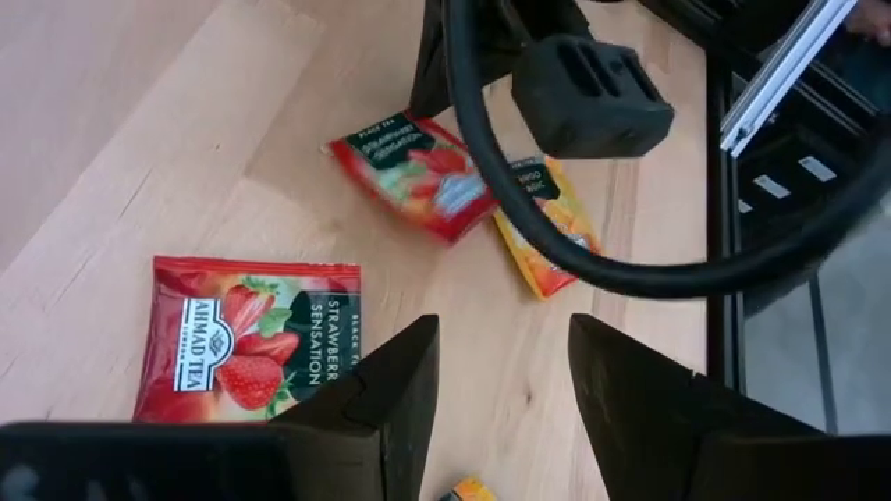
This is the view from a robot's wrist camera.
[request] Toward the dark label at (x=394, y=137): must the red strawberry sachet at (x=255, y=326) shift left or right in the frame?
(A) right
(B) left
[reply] (A)
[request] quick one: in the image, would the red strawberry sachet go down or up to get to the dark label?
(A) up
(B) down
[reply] (A)
